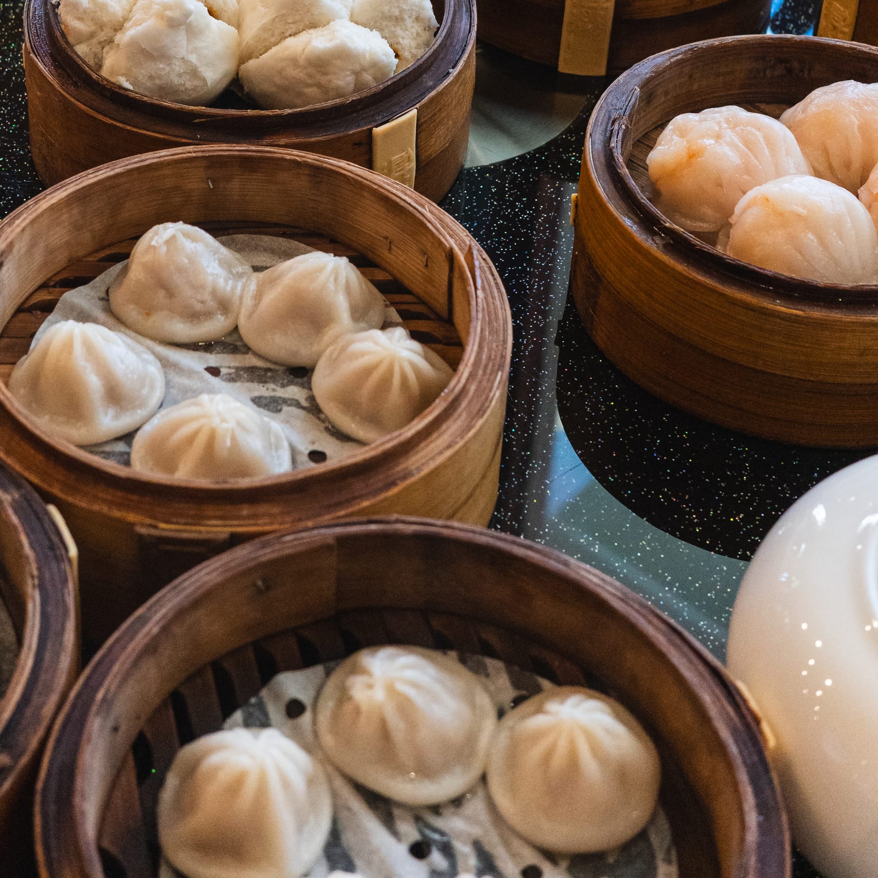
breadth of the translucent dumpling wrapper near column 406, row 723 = 5.1 centimetres.
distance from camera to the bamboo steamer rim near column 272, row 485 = 58.6 centimetres.
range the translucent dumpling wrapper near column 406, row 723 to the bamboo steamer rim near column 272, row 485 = 7.9 centimetres.
